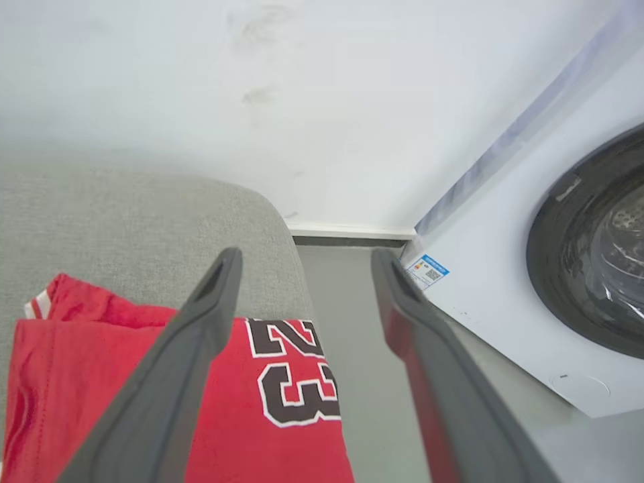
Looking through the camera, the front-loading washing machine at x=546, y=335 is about 0.862 meters away.
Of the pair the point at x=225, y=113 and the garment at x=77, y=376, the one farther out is the point at x=225, y=113.
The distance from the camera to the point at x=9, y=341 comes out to 0.193 meters.
